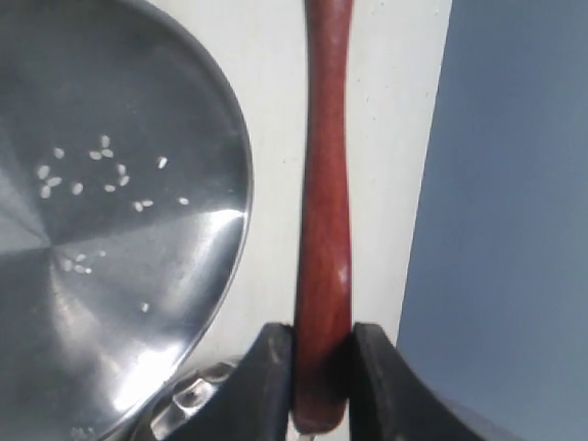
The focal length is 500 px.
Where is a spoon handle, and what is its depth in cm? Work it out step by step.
Position in the image: (325, 205)
Opposite edges: (302, 216), (349, 217)
Apparent span = sqrt((349 - 302)**2 + (217 - 216)**2) = 47 px
Actual span ~ 1.0 cm
Depth = focal length * actual span / apparent span = 500 * 1.0 / 47 = 10.6 cm
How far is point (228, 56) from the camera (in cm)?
25.1
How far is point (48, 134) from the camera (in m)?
0.19
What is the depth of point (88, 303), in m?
0.23
